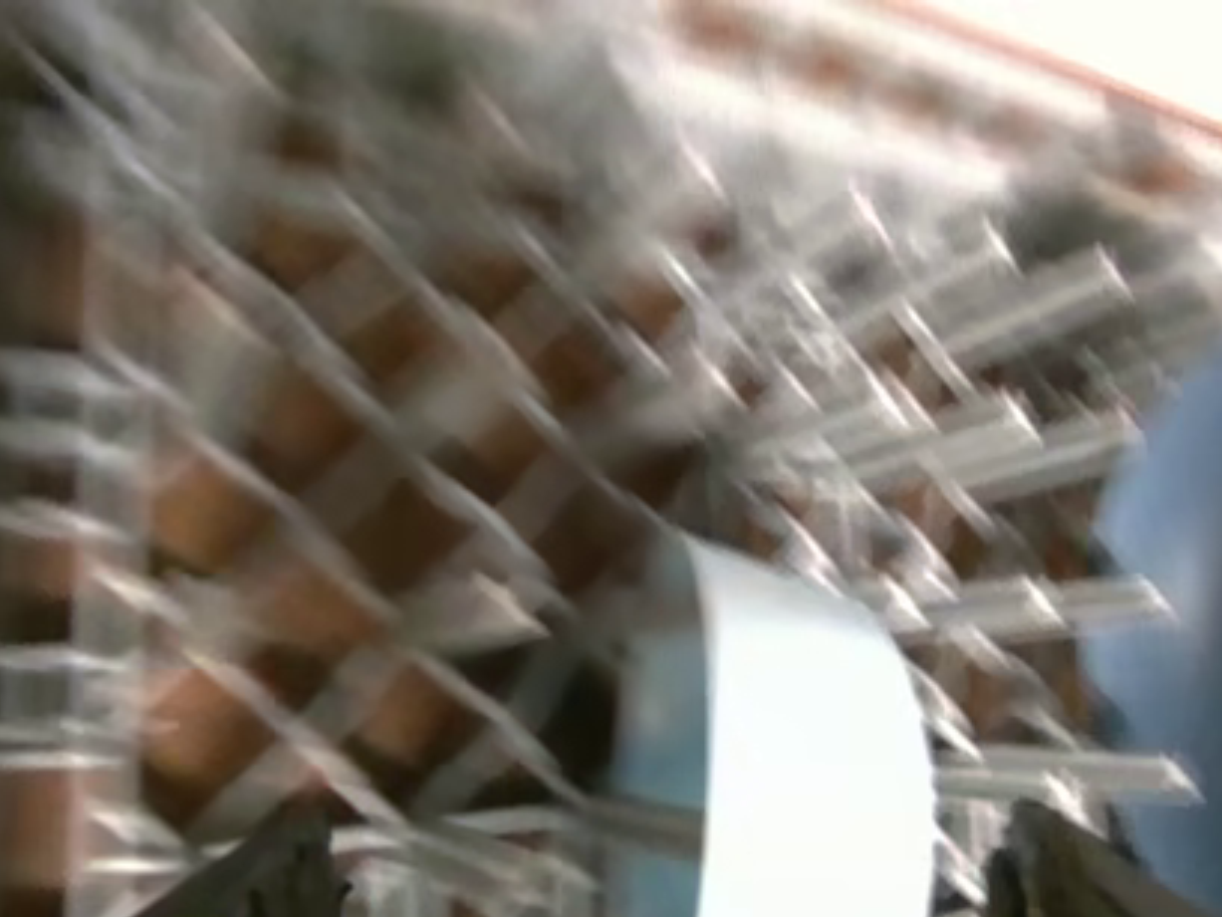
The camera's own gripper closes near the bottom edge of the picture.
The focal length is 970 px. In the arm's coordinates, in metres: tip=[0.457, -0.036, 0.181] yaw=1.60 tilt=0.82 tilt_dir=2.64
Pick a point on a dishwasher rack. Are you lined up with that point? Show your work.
Dishwasher rack: at (440, 294)
Where the gripper would land if lowered vertically: (319, 825)
Gap right in the image ≈ 0.018 m
Gap up in the image ≈ 0.148 m
Image right, in the arm's axes = (cos(yaw), sin(yaw)) = (cos(1.60), sin(1.60)) = (-0.029, 1.000)
Image up, in the arm's axes = (-sin(yaw), cos(yaw)) = (-1.000, -0.029)
Move = gap right · image right + gap up · image up = 0.018 · (-0.029, 1.000) + 0.148 · (-1.000, -0.029) = (-0.149, 0.014) m
Goal = tip + move = (0.457, -0.036) + (-0.149, 0.014) = (0.308, -0.022) m
Distance to move = √((-0.149)² + 0.014²) = 0.150 m
Lined up (within 0.02 m)? 0.150 ≥ 0.02, so no
